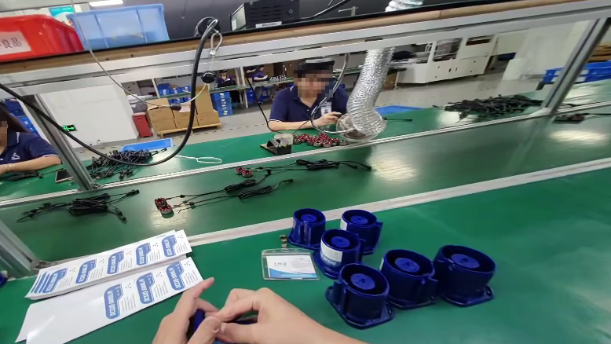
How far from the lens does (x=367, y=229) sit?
51.8 centimetres

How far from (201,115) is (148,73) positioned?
12.473 feet

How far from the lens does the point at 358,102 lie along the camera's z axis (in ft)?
3.069

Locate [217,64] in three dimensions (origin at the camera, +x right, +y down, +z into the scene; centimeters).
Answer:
(-14.2, -23.9, 37.9)

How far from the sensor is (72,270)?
1.297 feet

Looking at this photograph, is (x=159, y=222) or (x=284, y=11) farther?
(x=159, y=222)

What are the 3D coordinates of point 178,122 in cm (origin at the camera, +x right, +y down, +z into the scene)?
(-212.9, -113.4, 376.9)

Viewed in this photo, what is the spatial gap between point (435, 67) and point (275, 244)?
7.489 metres

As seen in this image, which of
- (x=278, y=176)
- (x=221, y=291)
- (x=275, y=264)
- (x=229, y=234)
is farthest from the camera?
(x=278, y=176)

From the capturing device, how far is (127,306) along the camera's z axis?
0.363 metres

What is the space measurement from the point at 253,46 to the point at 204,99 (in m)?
3.948

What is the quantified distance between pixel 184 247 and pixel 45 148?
4.183 ft

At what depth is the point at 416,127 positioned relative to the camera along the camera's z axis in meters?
1.485

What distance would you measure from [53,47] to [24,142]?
4.262 ft

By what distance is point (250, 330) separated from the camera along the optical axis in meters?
0.291

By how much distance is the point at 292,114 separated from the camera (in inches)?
59.40

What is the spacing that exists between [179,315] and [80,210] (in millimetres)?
632

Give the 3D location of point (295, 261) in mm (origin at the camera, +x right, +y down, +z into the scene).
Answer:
(-24, 230, 508)

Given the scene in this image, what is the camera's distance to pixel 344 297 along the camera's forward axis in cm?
39.5

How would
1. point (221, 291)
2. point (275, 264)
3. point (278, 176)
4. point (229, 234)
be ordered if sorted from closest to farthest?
1. point (221, 291)
2. point (275, 264)
3. point (229, 234)
4. point (278, 176)

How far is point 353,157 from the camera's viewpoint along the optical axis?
1.115 metres

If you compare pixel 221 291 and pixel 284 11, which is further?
pixel 284 11
